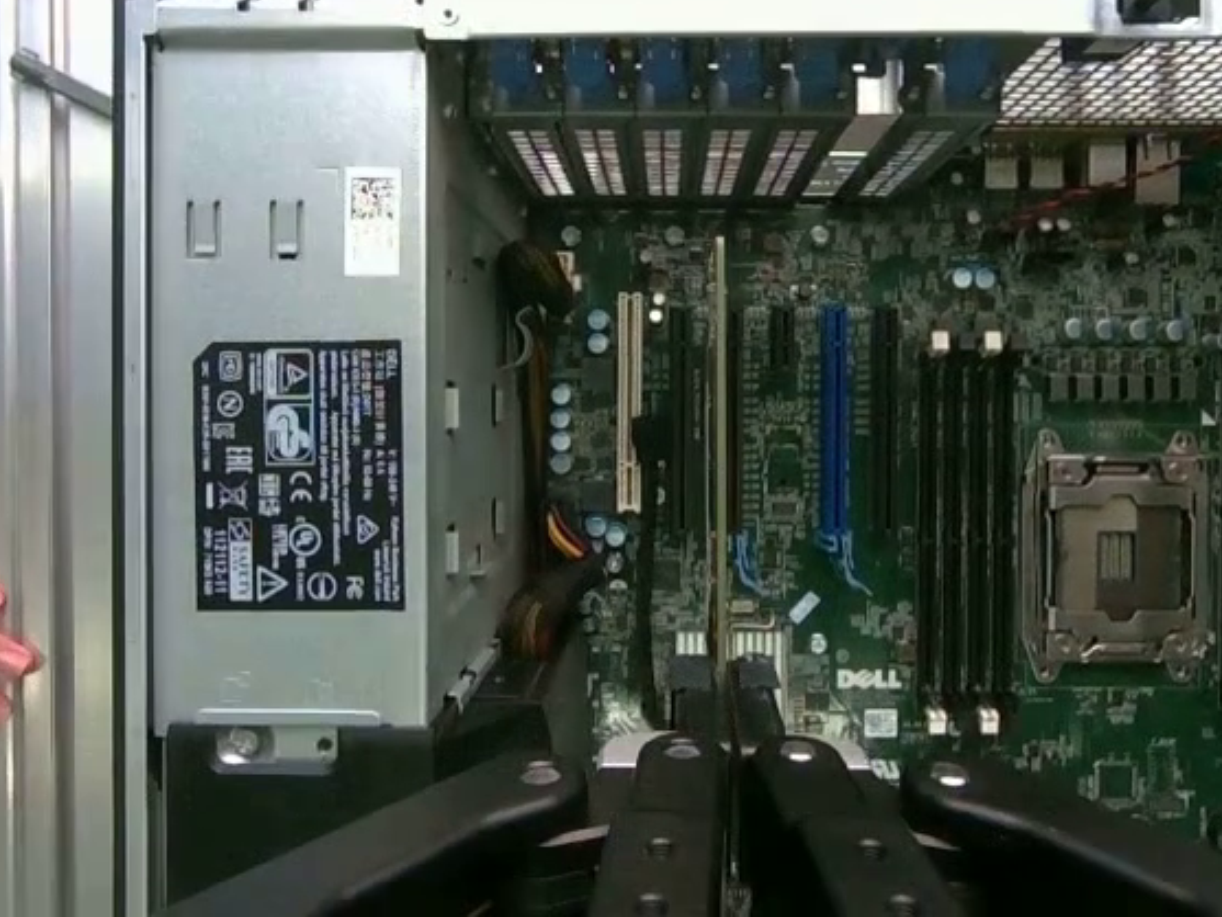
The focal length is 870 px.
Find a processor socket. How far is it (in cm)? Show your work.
Position in the image: (1113, 564)
Edge pixels: (1115, 455), (1115, 661)
Apparent span = 661 − 455 = 206 px
Actual span ≈ 8.3 cm
Distance from the camera = focal length × actual span ÷ apparent span = 870 × 8.3 ÷ 206 = 35.1 cm
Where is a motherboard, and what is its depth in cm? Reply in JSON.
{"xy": [1030, 461], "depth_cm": 34.9}
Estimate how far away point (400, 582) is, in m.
0.206
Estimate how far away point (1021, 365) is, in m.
0.348
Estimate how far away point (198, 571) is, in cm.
20.5
